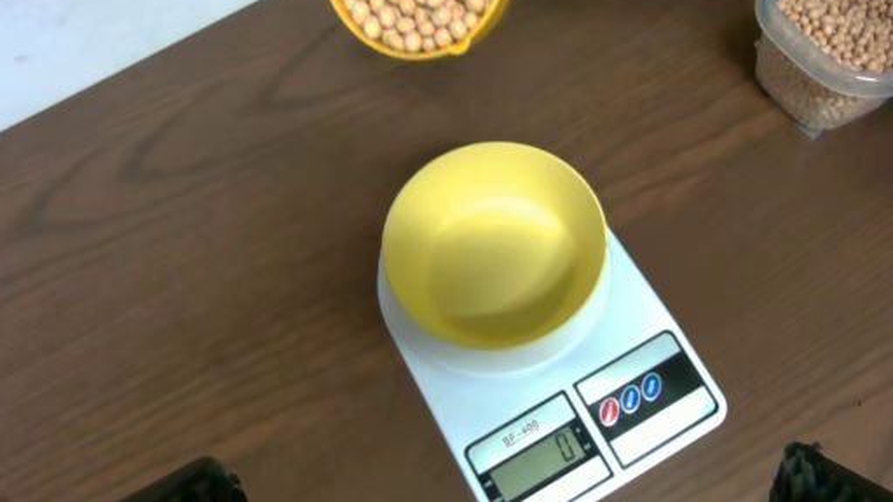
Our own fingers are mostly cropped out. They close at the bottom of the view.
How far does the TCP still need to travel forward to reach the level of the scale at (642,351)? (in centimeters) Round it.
Approx. 21 cm.

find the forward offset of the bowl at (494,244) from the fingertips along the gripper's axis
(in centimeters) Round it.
24 cm from the fingertips.

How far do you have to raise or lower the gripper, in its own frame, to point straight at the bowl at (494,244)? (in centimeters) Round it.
The TCP, moving up or down in the tool frame to center on the bowl at (494,244), needs to go 5 cm down.

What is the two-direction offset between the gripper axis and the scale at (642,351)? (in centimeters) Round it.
It's 8 cm to the right and 11 cm down.

